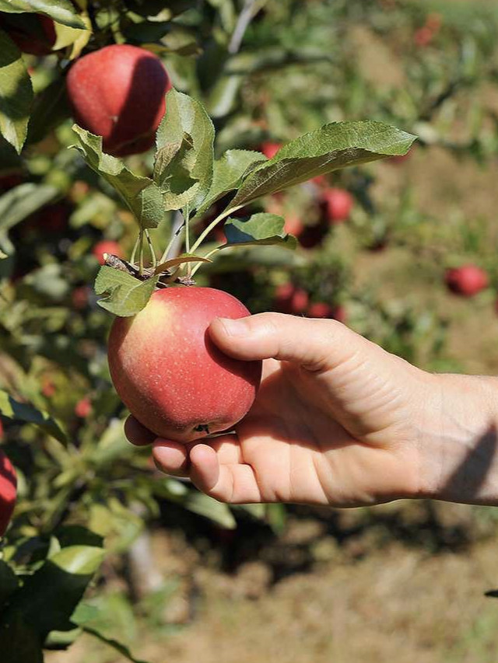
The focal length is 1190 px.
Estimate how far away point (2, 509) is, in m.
0.668
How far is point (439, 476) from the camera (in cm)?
76.2
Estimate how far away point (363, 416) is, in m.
0.717
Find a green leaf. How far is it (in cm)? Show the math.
Position in the image: (323, 156)
Edges: (229, 204), (404, 131)
Apparent size = sqrt((404 - 229)^2 + (204 - 131)^2) = 190 px
True size ≈ 9.2 cm
Depth = focal length * true size / apparent size = 1190 * 9.2 / 190 = 57.6 cm
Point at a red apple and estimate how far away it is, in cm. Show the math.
Position in the image: (181, 365)
Edges: (153, 294), (209, 432)
Apparent size = sqrt((209 - 153)^2 + (432 - 294)^2) = 149 px
True size ≈ 7.5 cm
Depth = focal length * true size / apparent size = 1190 * 7.5 / 149 = 59.9 cm
